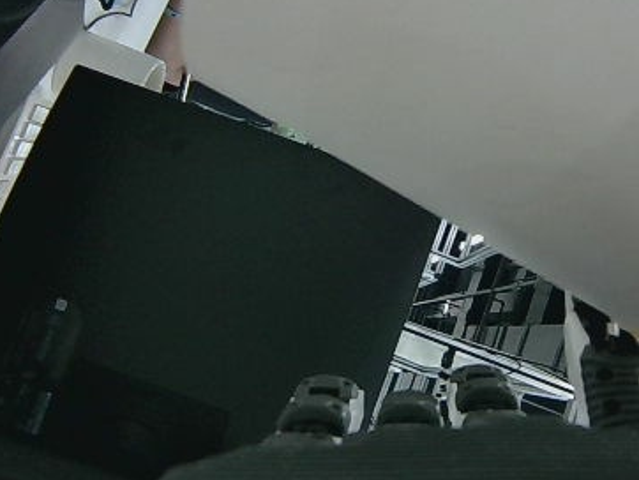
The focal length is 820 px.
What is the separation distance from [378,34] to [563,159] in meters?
0.036

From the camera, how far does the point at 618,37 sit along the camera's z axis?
0.108m

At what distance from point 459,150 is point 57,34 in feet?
2.023

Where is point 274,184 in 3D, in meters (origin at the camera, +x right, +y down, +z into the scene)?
(-0.034, -0.043, 0.634)

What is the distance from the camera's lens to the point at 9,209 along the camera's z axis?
64.4cm

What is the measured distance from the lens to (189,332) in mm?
622

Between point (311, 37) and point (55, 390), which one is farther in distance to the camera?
point (55, 390)

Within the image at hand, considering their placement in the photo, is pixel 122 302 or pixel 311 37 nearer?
pixel 311 37

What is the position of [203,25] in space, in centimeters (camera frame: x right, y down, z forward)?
(-2.1, -4.0, 15.2)

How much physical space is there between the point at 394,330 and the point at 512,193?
499 mm

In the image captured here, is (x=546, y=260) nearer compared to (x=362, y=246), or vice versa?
(x=546, y=260)

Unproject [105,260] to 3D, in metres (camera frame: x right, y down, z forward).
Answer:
(-0.158, 0.014, 0.634)

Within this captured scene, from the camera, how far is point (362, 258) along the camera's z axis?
62.2 centimetres

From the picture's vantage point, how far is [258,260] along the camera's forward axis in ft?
2.054

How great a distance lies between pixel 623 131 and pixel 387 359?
0.520m

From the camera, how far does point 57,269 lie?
0.635 metres

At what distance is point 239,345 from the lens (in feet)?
2.031

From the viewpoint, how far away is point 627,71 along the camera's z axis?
0.108 meters

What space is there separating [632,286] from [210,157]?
54.1 cm

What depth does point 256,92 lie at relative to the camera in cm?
15.6
